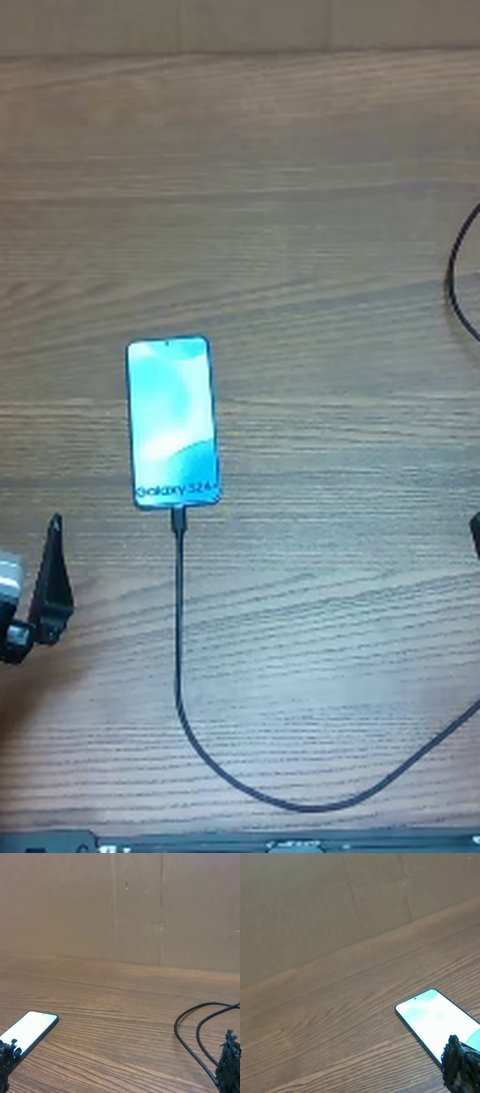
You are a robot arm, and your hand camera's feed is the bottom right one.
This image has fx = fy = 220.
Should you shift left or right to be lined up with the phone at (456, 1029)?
Right, as far as I can tell.
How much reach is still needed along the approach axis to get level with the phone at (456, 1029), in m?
0.144 m forward.
